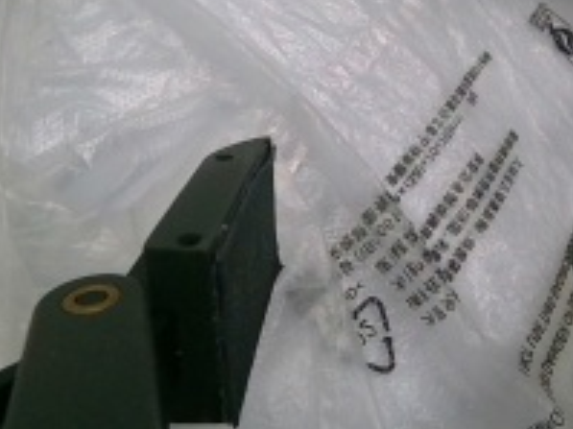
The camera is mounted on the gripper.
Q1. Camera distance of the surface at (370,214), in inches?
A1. about 6.1in

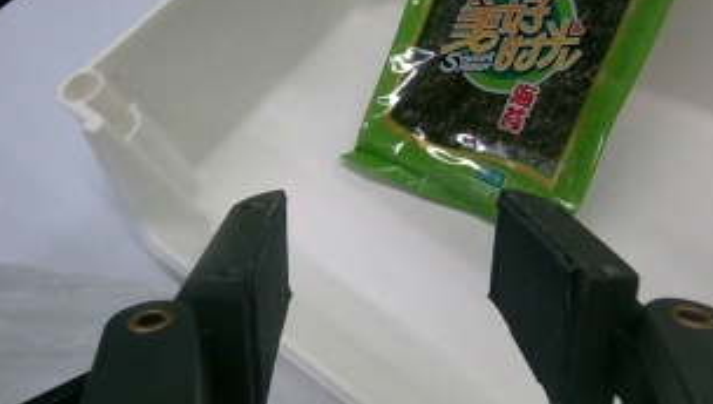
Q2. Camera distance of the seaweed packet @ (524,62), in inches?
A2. about 8.4in

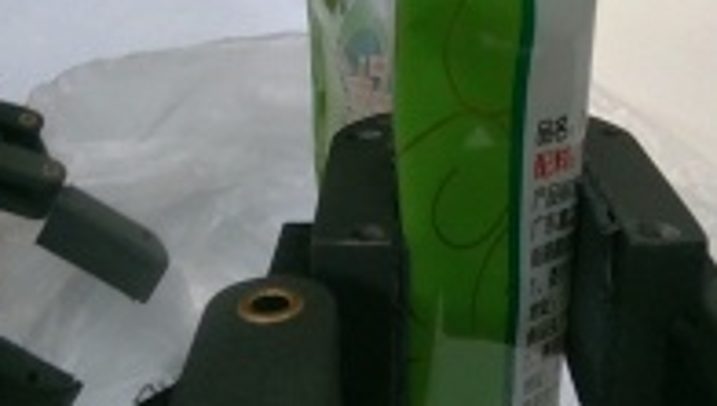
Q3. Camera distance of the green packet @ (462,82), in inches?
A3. about 2.9in

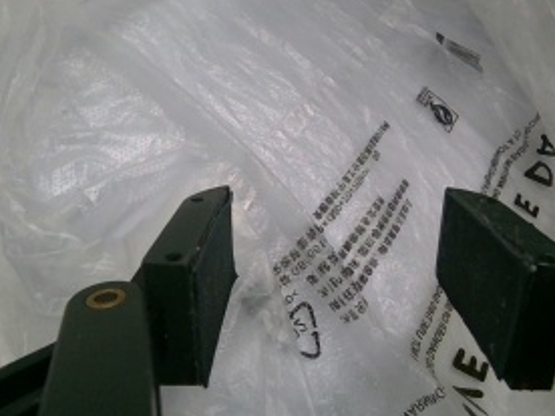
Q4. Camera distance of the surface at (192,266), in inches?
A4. about 2.9in

